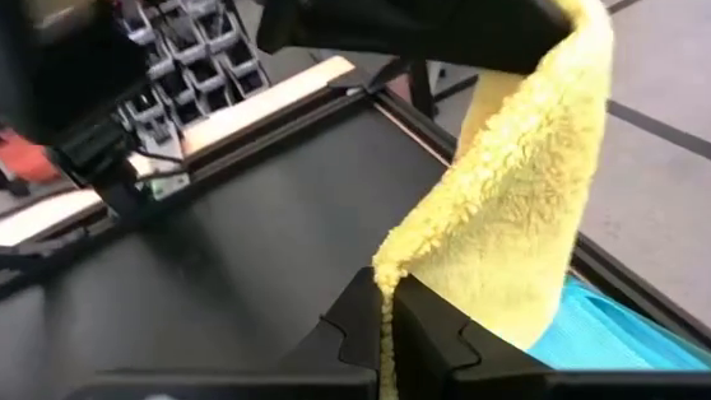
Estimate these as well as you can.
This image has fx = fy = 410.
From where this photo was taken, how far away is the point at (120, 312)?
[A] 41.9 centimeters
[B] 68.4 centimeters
[A]
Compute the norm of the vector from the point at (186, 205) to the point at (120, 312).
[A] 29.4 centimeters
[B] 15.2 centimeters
[B]
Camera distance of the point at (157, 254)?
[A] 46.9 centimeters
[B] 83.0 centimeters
[A]
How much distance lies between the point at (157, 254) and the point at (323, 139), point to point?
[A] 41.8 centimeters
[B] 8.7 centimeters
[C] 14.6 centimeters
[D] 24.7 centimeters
[D]
